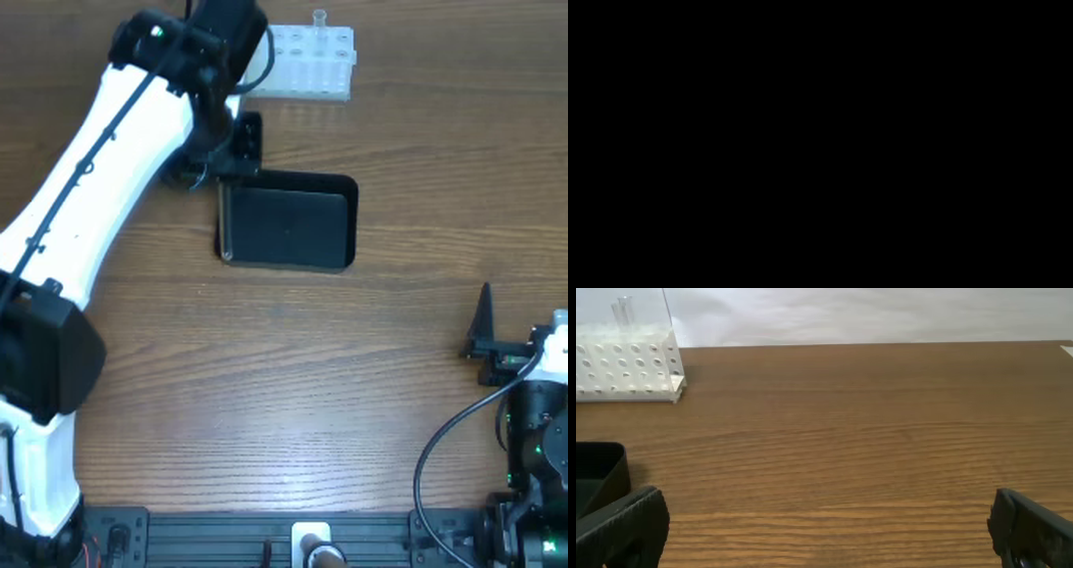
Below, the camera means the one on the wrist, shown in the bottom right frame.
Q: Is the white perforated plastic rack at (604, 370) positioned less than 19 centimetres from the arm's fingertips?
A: Nope.
